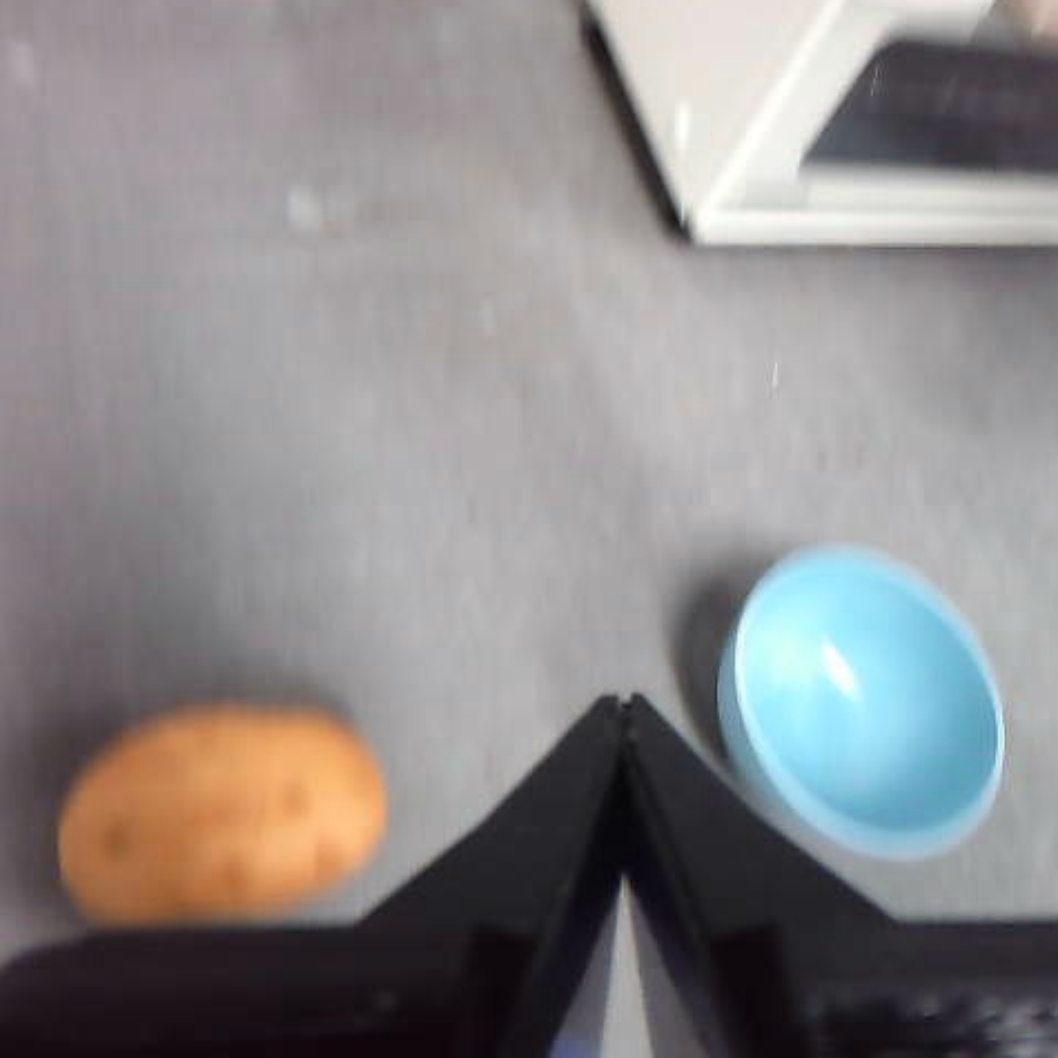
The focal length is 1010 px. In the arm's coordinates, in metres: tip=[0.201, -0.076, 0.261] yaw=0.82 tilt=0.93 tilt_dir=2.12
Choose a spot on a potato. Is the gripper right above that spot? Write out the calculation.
Potato: pixel (221, 811)
Where the gripper would land: (356, 990)
Offset right in the picture ≈ -0.051 m
Offset up in the picture ≈ 0.040 m
Picture right, in the arm's axes = (cos(yaw), sin(yaw)) = (cos(0.82), sin(0.82)) = (0.682, 0.731)
Picture up, in the arm's axes = (-sin(yaw), cos(yaw)) = (-0.731, 0.682)
Move = offset right × picture right + offset up × picture up = -0.051 × (0.682, 0.731) + 0.040 × (-0.731, 0.682) = (-0.064, -0.010) m
New position = tip + move = (0.201, -0.076) + (-0.064, -0.010) = (0.137, -0.086) m
Distance to move = √((-0.064)² + (-0.010)²) = 0.065 m
Lined up (within 0.02 m)? 0.065 ≥ 0.02, so no
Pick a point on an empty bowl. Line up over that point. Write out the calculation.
Empty bowl: pixel (865, 698)
Where the gripper would land: (356, 990)
Offset right in the picture ≈ 0.204 m
Offset up in the picture ≈ 0.121 m
Picture right, in the arm's axes = (cos(yaw), sin(yaw)) = (cos(0.82), sin(0.82)) = (0.682, 0.731)
Picture up, in the arm's axes = (-sin(yaw), cos(yaw)) = (-0.731, 0.682)
Move = offset right × picture right + offset up × picture up = 0.204 × (0.682, 0.731) + 0.121 × (-0.731, 0.682) = (0.051, 0.232) m
New position = tip + move = (0.201, -0.076) + (0.051, 0.232) = (0.252, 0.156) m
Distance to move = √(0.051² + 0.232²) = 0.238 m
Lined up before moving (within 0.02 m)? 0.238 ≥ 0.02, so no
